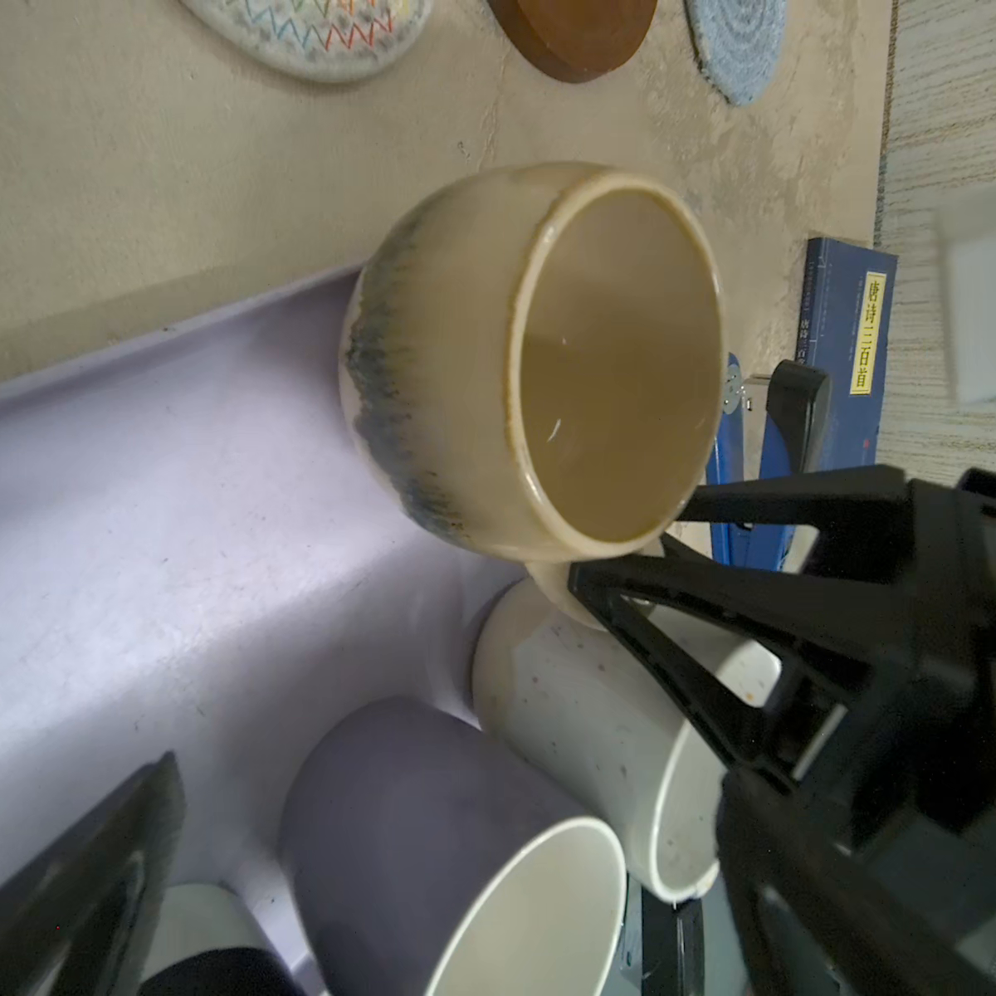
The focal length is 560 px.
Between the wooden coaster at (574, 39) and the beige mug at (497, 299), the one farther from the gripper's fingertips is the wooden coaster.
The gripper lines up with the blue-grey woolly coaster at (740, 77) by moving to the right.
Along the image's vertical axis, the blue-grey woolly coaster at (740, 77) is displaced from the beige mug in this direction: up.
